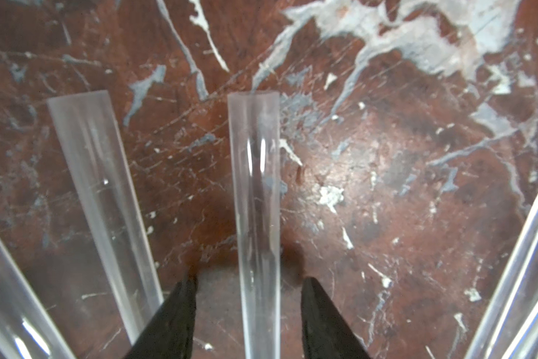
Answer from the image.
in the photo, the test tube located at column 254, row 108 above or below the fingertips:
above
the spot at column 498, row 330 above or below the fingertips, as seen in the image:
below
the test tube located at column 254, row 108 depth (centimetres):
8.1
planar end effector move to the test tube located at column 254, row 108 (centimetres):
0.2 to the right, 6.3 up
